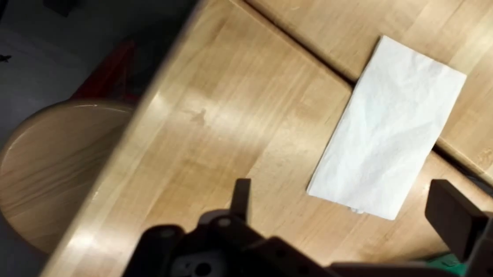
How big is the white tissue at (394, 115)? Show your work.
Physical span ≈ 14.7 cm
Edge pixels: (350, 207), (424, 55)
Span in pixels = √((424 − 350)² + (207 − 55)²) = 169 px
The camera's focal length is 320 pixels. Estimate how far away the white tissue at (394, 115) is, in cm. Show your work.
Depth = focal length × physical span ÷ span in pixels = 320 × 14.7 ÷ 169 = 27.8 cm
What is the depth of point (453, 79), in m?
0.272
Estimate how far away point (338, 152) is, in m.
0.286
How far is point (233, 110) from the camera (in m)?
0.248
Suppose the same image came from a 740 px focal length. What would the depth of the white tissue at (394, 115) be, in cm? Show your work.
Depth = focal length × physical span ÷ span in pixels = 740 × 14.7 ÷ 169 = 64.4 cm
